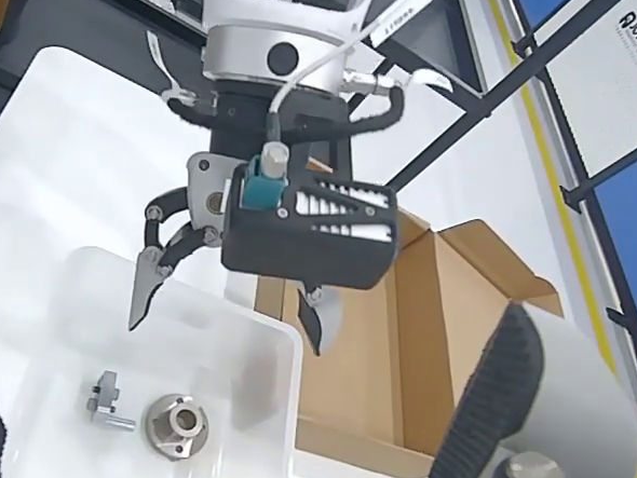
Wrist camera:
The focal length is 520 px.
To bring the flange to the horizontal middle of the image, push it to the right.
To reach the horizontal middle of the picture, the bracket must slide right.
